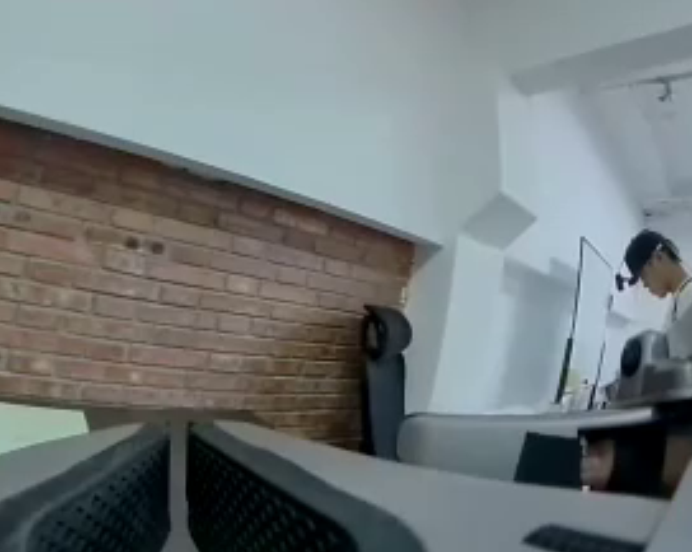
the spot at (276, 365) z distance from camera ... 48.1 in.
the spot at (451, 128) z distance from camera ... 64.1 in.
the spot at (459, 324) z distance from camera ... 62.8 in.
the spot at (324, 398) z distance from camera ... 54.6 in.
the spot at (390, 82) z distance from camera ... 52.9 in.
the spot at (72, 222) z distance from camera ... 29.4 in.
